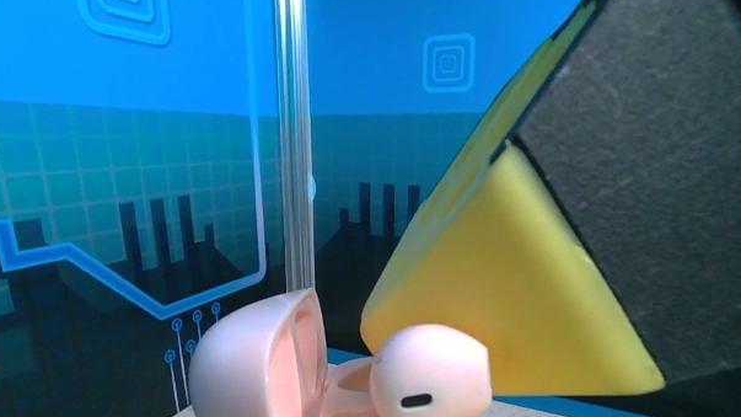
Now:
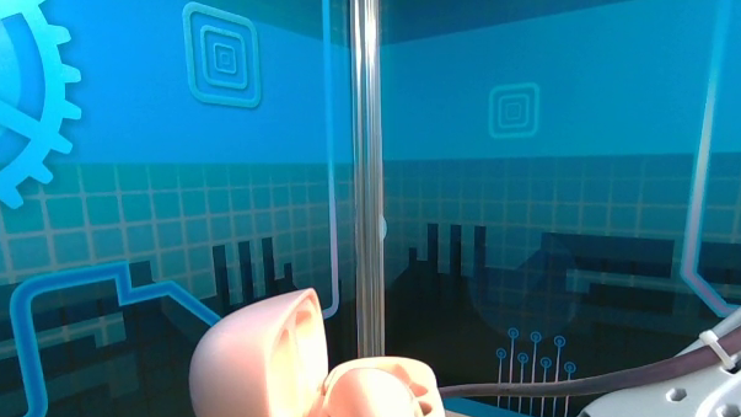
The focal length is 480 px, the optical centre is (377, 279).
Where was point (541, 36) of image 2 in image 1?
out of view
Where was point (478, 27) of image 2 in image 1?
out of view
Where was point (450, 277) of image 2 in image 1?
[383, 239]
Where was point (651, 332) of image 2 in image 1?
hidden
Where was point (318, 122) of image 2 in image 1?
[239, 68]
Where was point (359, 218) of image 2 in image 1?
[286, 177]
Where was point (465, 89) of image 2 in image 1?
[397, 38]
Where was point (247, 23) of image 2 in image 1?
out of view
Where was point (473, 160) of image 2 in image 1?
[406, 115]
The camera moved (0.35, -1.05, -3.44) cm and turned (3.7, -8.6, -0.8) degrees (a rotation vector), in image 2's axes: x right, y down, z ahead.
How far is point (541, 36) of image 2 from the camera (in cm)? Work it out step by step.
Match in image 1: out of view, so can't triangulate
Depth ≈ 66.2 cm
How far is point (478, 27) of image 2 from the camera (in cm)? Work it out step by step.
Match in image 1: out of view, so can't triangulate
Depth ≈ 70.6 cm
